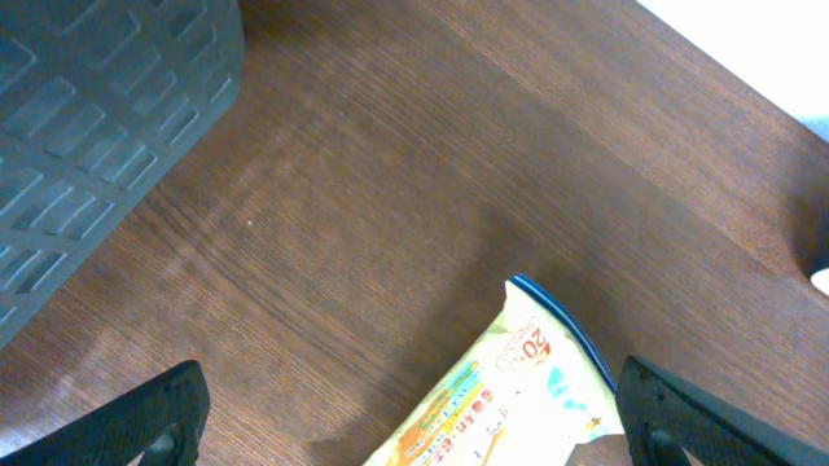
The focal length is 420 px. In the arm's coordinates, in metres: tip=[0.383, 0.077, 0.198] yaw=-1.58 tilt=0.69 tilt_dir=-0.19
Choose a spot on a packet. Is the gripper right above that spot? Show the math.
Packet: pixel (522, 403)
Where the gripper would land: (370, 344)
Gap right in the image ≈ 0.095 m
Gap up in the image ≈ -0.035 m
Image right, in the arm's axes = (cos(yaw), sin(yaw)) = (cos(-1.58), sin(-1.58)) = (-0.009, -1.000)
Image up, in the arm's axes = (-sin(yaw), cos(yaw)) = (1.000, -0.009)
Move = gap right * image right + gap up * image up = 0.095 * (-0.009, -1.000) + (-0.035) * (1.000, -0.009) = (-0.036, -0.095) m
Goal = tip + move = (0.383, 0.077) + (-0.036, -0.095) = (0.347, -0.018) m
Length of the move = sqrt((-0.036)^2 + (-0.095)^2) = 0.102 m
Lined up (within 0.02 m)? 0.102 >= 0.02, so no
